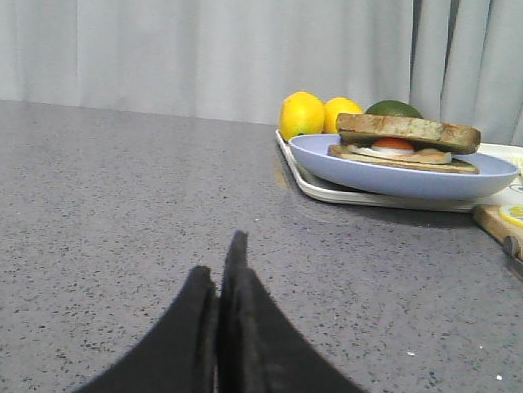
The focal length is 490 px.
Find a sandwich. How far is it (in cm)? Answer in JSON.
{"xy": [400, 142], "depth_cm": 50.0}
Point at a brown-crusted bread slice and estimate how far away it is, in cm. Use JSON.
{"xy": [358, 128], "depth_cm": 49.6}
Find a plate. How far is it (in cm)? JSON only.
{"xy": [378, 178], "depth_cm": 42.5}
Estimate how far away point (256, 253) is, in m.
0.361
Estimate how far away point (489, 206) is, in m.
0.452
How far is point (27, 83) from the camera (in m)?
0.765
